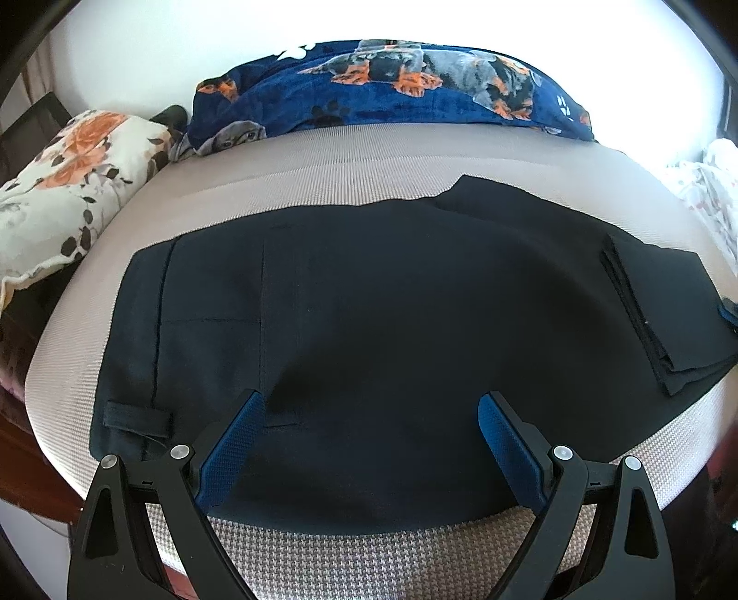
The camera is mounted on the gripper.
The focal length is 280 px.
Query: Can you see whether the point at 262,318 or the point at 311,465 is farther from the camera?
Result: the point at 262,318
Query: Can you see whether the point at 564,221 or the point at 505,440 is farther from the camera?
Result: the point at 564,221
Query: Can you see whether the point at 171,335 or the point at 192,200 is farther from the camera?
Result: the point at 192,200
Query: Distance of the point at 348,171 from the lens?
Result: 0.287 metres
